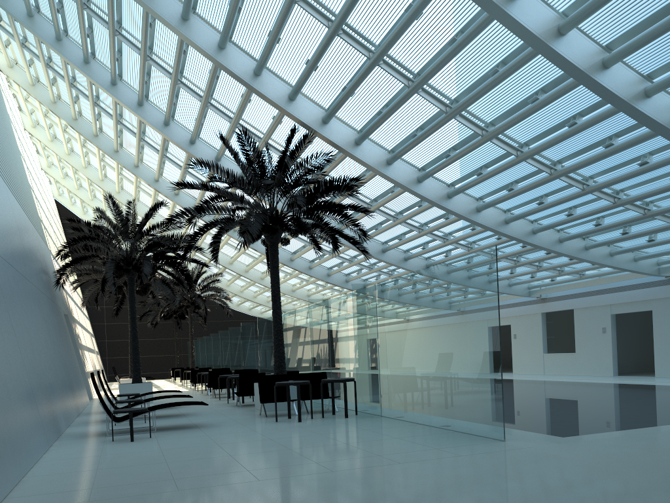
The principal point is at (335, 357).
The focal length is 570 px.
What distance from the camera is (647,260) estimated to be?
1768 centimetres

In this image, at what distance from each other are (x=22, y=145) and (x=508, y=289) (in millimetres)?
20671

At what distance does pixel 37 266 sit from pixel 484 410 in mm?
12861

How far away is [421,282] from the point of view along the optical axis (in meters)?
9.62

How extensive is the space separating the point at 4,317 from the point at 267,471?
4.94 metres

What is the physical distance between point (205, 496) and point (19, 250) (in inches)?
389

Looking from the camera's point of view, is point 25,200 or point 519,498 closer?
point 519,498

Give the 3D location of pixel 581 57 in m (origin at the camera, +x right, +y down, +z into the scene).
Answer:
(3.90, -4.72, 9.00)

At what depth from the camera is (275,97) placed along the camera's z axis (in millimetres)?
13613

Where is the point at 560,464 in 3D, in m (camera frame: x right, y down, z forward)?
(2.40, 1.14, 6.06)

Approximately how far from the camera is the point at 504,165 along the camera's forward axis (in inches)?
509

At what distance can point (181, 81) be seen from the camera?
626 inches

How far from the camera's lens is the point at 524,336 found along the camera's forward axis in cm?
2524

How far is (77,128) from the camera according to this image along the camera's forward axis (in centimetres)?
2326

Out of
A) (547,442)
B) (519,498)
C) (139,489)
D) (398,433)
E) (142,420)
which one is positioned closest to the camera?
(519,498)

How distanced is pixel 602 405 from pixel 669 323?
865 cm

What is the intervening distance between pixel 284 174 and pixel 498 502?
1128cm

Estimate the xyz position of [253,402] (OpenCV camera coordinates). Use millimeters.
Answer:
(-2348, 1287, 16439)

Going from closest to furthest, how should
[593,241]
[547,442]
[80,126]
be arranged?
[547,442]
[593,241]
[80,126]

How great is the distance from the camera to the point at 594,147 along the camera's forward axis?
1193 centimetres

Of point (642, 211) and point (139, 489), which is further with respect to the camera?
point (642, 211)

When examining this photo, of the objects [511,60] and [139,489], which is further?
[511,60]

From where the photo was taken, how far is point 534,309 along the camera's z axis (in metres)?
24.5
